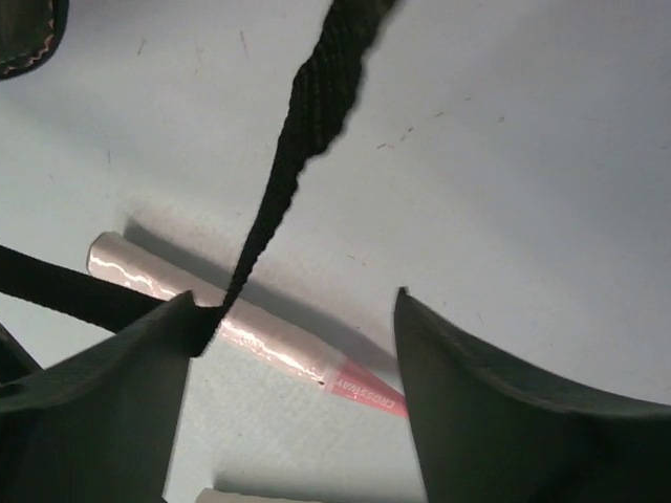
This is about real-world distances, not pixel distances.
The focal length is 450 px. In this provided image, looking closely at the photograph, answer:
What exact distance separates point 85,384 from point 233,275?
196mm

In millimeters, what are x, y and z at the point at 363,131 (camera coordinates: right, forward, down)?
(14, 237, -62)

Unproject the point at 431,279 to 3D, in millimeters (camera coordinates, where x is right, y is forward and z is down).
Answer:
(50, 243, 15)

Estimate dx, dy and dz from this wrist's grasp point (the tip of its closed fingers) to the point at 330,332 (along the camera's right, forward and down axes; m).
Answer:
(0.011, 0.113, 0.030)

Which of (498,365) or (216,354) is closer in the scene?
(498,365)

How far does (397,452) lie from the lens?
265 mm

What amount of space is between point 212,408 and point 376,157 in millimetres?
191

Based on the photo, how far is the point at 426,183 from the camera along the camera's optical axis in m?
0.235

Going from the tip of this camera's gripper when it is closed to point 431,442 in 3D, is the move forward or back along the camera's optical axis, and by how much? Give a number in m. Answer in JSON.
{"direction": "back", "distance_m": 0.040}

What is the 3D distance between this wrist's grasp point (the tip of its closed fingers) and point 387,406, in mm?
119

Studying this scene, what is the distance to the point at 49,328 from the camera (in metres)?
0.314

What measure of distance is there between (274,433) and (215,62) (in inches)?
8.90

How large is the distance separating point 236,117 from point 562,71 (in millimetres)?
164

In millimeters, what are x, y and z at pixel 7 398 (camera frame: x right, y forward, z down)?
(-49, 63, 22)

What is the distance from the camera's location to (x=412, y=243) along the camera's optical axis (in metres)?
0.242

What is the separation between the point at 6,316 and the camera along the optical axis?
323 millimetres

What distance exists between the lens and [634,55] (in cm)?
20.5

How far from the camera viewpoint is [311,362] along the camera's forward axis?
0.241 metres

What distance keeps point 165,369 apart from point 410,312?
6.7cm

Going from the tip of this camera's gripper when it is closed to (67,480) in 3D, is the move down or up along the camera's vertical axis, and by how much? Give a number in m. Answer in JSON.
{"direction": "down", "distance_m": 0.017}

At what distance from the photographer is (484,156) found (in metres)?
0.226

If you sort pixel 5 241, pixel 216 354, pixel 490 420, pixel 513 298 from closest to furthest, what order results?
pixel 490 420
pixel 513 298
pixel 216 354
pixel 5 241

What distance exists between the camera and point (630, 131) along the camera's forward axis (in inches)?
8.29

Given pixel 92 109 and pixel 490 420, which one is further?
pixel 92 109

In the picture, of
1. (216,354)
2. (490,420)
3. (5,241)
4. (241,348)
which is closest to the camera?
(490,420)

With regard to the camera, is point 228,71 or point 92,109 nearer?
point 228,71

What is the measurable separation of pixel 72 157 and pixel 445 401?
28.6cm
